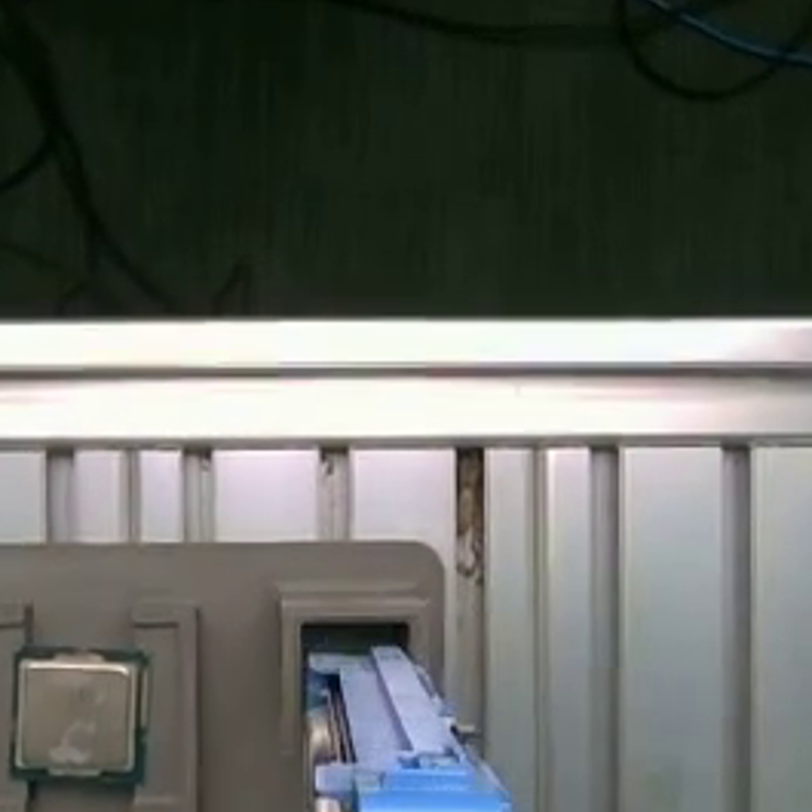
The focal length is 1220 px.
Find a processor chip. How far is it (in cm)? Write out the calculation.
Pixel: (78, 700)
Endpoints: (77, 778), (81, 650)
Size in pixels = √((81 − 77)² + (778 − 650)²) = 128 px
Real size ≈ 3.6 cm
Depth = focal length × real size ÷ size in pixels = 1220 × 3.6 ÷ 128 = 34.3 cm
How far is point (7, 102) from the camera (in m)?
1.19
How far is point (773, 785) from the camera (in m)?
0.36
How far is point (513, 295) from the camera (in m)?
1.21
